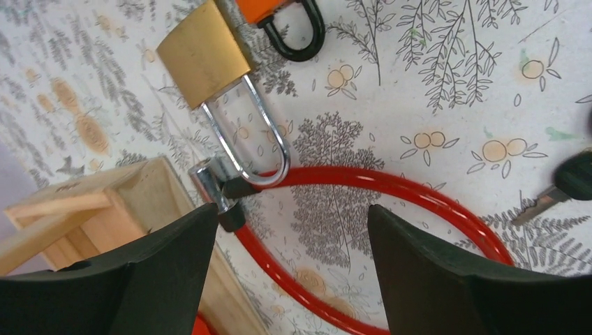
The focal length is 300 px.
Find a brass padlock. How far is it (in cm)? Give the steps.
Position in the image: (200, 54)
Edges: (181, 20), (278, 182)
Size in pixels = √((278 - 181)² + (182 - 20)²) = 189 px
Physical size ≈ 11.5 cm
Distance from the camera = focal length · physical size / size in pixels = 300 · 11.5 / 189 = 18.3 cm
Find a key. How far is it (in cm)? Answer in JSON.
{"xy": [572, 176], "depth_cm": 14.7}
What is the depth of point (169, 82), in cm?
22.1
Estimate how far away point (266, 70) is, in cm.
18.8
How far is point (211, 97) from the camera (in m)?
0.193
